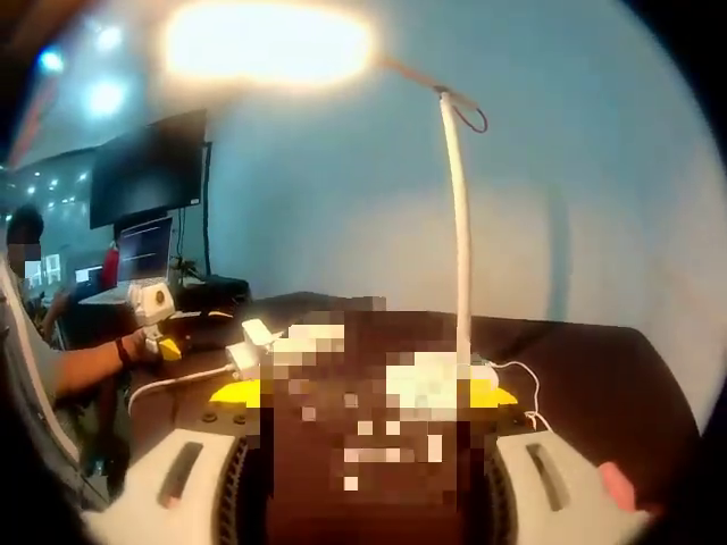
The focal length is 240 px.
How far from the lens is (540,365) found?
27.7 centimetres

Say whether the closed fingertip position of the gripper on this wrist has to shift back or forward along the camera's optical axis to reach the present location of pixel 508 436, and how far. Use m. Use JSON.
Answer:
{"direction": "back", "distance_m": 0.075}

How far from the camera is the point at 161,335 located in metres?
0.285

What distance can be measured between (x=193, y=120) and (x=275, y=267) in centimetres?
84.3

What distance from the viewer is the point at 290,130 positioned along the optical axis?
39.52 inches

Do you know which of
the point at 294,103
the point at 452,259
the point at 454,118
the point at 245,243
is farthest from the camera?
the point at 245,243

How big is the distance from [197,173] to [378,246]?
26.28 inches

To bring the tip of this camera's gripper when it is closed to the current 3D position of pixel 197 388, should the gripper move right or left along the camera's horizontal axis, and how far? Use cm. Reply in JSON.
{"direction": "left", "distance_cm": 25.8}

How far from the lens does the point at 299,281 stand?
1.074 metres

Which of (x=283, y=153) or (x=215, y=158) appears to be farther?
(x=215, y=158)

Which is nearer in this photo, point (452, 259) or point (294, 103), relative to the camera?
point (452, 259)

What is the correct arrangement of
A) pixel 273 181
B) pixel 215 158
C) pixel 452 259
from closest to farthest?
pixel 452 259, pixel 273 181, pixel 215 158

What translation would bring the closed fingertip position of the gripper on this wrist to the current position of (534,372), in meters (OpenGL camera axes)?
(0.233, -0.086, -0.134)

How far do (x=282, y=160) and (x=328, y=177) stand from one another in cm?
41.9

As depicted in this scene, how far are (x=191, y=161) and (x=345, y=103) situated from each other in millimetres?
599

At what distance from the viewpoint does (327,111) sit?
813 mm

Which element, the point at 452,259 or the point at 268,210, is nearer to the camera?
the point at 452,259

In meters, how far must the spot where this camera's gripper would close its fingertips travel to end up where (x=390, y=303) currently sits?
0.609

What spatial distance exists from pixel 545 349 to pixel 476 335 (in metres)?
0.147

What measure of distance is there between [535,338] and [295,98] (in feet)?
4.489

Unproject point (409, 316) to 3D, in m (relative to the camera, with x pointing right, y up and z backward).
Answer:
(0.122, -0.111, -0.638)

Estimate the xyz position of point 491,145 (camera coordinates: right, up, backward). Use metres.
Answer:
(0.298, 0.304, -0.449)

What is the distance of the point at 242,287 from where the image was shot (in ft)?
4.941

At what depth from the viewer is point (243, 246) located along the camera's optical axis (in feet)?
4.978

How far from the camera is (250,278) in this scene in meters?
1.499

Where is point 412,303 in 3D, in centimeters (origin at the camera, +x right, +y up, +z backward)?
(13.8, -8.2, -67.5)

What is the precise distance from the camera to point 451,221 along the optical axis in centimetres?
56.0
